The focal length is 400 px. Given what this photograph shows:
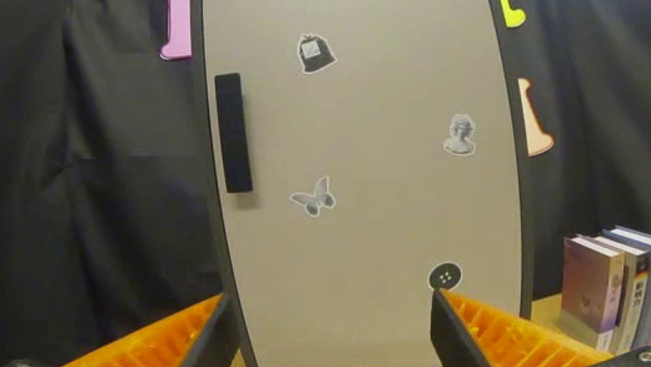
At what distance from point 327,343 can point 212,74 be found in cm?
36.4

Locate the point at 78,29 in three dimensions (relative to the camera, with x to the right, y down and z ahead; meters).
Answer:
(-0.761, -0.492, 0.965)

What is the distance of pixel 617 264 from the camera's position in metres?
0.436

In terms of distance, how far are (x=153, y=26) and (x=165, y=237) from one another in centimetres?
69.1

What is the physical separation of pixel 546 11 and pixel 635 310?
3.483 ft

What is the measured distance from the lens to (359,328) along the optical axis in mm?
427

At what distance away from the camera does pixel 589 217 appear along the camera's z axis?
3.423 feet

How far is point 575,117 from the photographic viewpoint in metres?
1.034

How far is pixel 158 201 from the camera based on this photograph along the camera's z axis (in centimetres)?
105.0

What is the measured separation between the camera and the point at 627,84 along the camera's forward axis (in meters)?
0.806

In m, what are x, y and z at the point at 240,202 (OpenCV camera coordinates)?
(-0.087, 0.024, 0.414)

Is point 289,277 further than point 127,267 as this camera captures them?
No

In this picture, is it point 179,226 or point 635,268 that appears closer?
point 635,268

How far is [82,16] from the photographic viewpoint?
0.968 m

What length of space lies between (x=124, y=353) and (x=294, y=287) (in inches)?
13.12

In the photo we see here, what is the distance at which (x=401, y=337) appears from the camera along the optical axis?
427mm

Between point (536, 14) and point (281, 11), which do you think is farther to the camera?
point (536, 14)

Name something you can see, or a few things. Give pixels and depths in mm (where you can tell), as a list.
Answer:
- dark vertical handle [234, 134]: 401 mm
- cabinet [366, 134]
